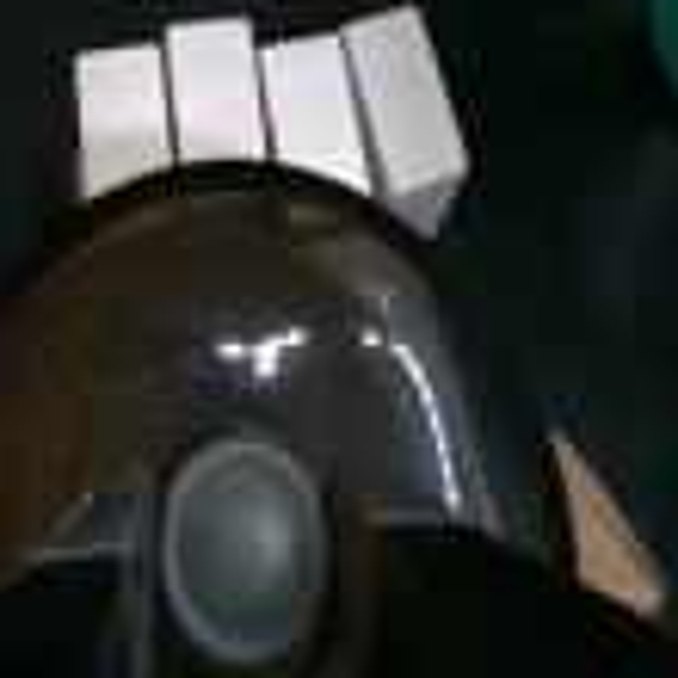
Depth to pixel column 631, row 27, please. Answer in centimetres. No need to be exact. Digits only. 32
For pixel column 576, row 286 and pixel column 483, row 508, whose distance to the camera is larger? pixel column 576, row 286
the depth at pixel column 631, row 409 (centimetres)? No need to be exact. Digits only. 28
How far away does pixel column 151, row 120 sit from the point where this was shot (centimetres)? No need to be exact. Digits only. 23
Can you estimate how far pixel column 576, row 286 is from pixel column 385, row 64 (centimetres)? No need to be exact. Digits only. 8
